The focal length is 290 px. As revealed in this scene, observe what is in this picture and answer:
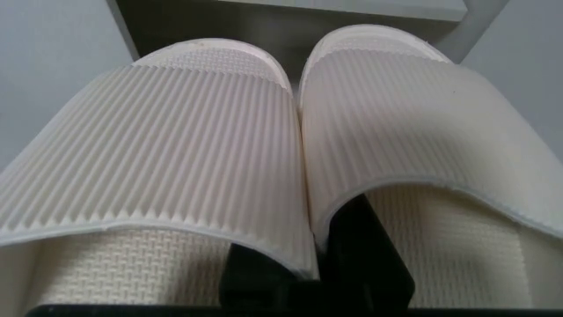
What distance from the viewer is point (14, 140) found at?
0.301 m

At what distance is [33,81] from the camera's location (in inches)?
9.03

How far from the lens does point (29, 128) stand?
28.1 centimetres

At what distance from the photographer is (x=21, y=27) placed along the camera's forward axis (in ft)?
0.619

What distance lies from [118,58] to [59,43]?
3.8 centimetres

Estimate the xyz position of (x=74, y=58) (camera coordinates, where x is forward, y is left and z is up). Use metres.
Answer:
(0.208, 0.150, 0.072)

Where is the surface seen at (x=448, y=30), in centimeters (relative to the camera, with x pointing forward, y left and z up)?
(24.6, -14.8, 11.0)

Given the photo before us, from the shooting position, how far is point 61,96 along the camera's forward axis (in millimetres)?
242

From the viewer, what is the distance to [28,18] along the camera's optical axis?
182 mm

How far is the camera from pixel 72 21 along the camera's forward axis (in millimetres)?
183

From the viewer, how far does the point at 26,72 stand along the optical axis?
0.222 meters

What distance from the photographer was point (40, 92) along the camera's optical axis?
0.240 m

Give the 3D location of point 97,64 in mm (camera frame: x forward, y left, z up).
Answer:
(212, 135, 69)
